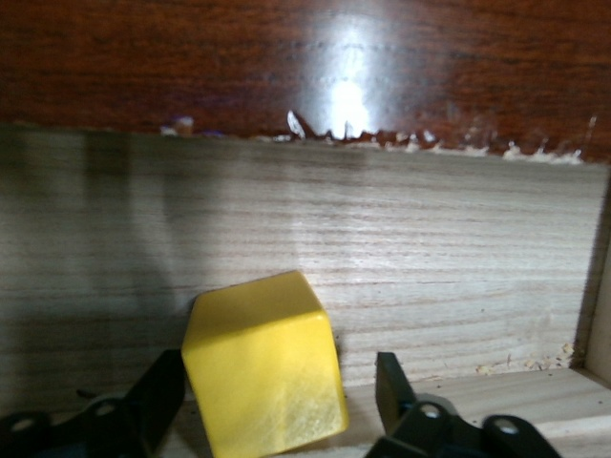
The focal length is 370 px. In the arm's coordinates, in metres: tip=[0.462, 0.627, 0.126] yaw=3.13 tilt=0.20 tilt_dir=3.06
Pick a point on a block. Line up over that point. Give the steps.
Block: pixel (263, 366)
Going straight down, the gripper lands at: (283, 364)
Error right in the image ≈ -0.011 m
Error up in the image ≈ 0.019 m
Image right, in the arm's axes = (cos(yaw), sin(yaw)) = (cos(3.13), sin(3.13)) = (-1.000, 0.012)
Image up, in the arm's axes = (-sin(yaw), cos(yaw)) = (-0.012, -1.000)
Move = error right × image right + error up × image up = -0.011 × (-1.000, 0.012) + 0.019 × (-0.012, -1.000) = (0.011, -0.019) m
New position = tip + move = (0.462, 0.627) + (0.011, -0.019) = (0.473, 0.608) m
Length of the move = √(0.011² + (-0.019)²) = 0.022 m
Lined up already (within 0.02 m)? 0.022 ≥ 0.02, so no
